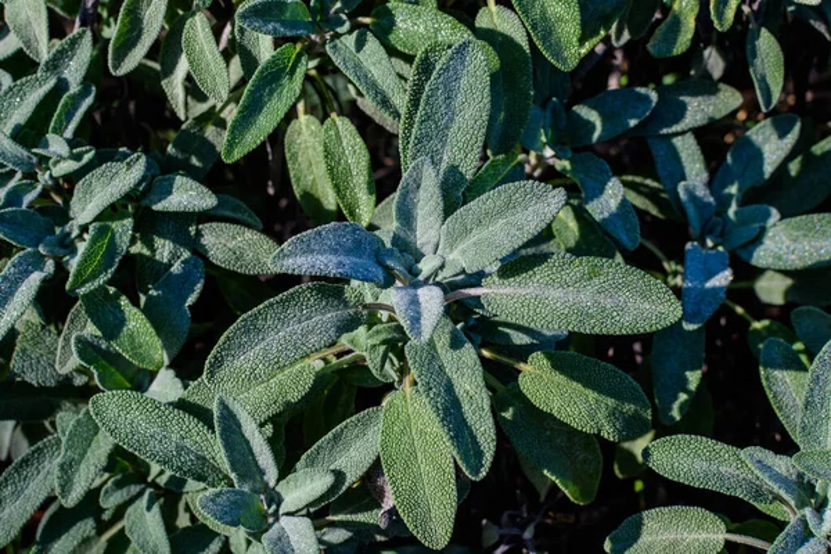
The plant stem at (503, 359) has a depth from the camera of 43 cm.
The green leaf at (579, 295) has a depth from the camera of 38 cm.
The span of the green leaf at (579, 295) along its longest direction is 6 cm.
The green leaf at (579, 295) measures 2 cm across.
